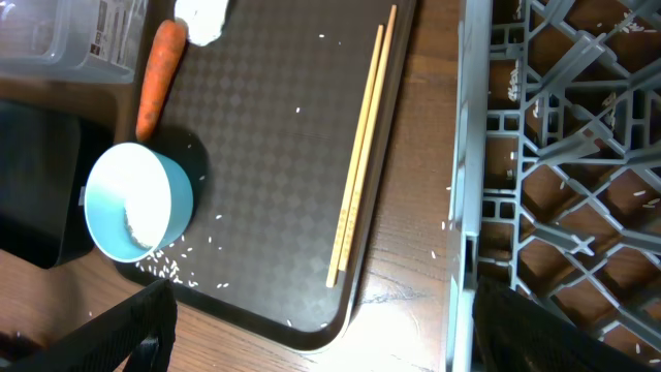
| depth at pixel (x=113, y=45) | 14.1 in. |
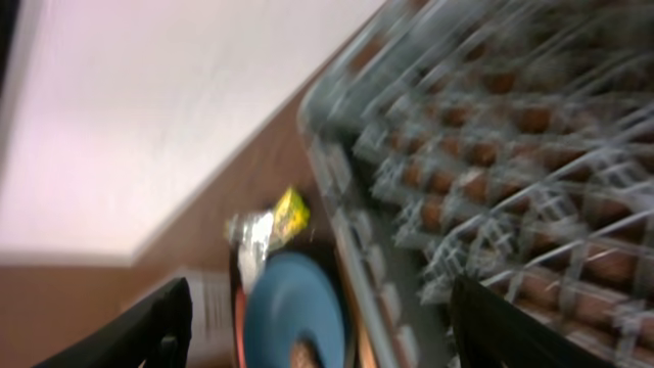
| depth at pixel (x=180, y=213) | 34.2 in. |
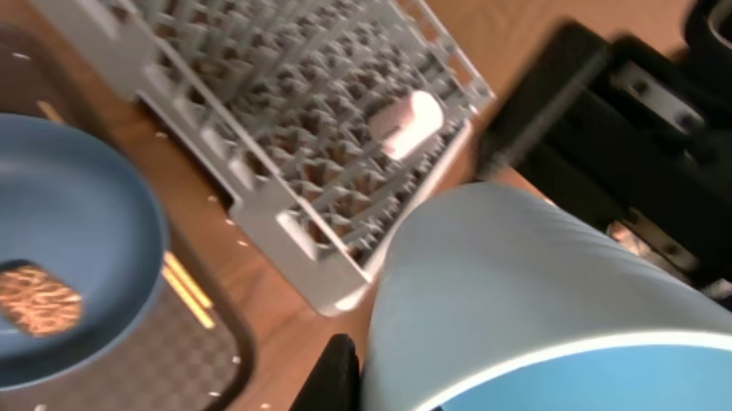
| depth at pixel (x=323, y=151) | 22.3 in. |
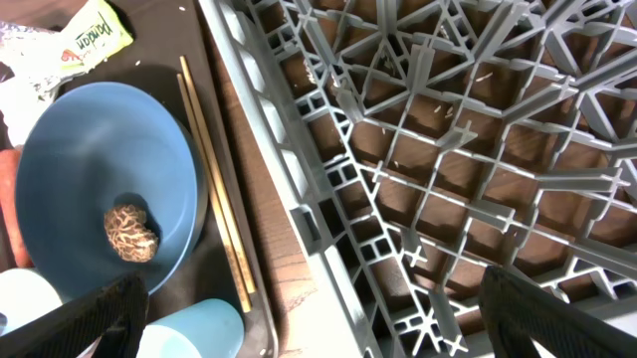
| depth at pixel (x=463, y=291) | 10.1 in. |
